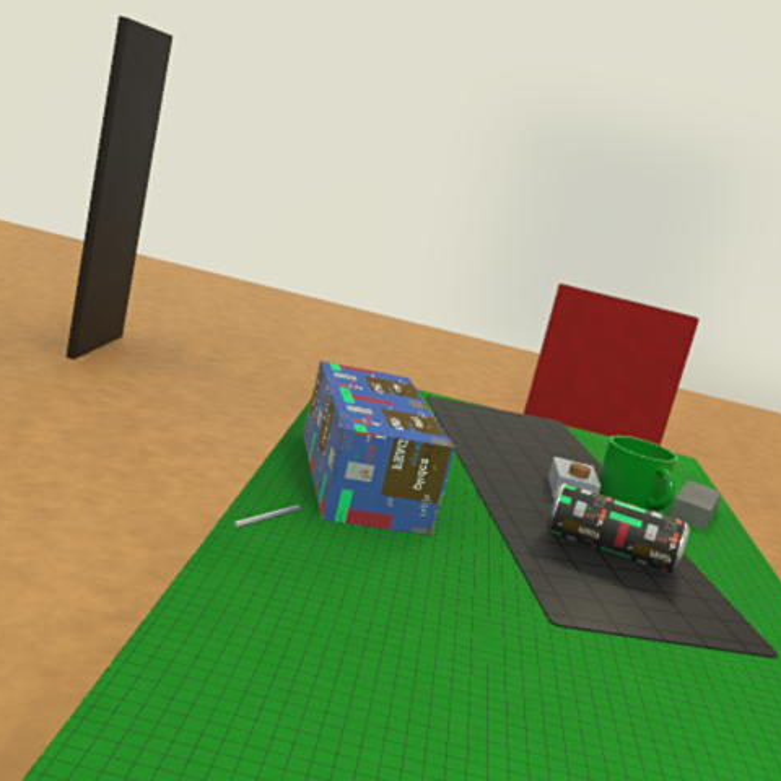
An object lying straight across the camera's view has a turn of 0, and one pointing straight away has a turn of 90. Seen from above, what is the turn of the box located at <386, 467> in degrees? 81
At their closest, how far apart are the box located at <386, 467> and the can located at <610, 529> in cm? 12.5
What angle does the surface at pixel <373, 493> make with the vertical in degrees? 0
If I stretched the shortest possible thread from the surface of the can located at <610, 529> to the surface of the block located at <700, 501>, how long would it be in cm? 15.8
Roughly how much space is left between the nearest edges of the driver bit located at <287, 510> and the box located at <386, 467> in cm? 2.0
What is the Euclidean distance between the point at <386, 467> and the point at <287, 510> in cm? 9.8
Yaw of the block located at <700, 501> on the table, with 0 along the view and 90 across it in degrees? 23
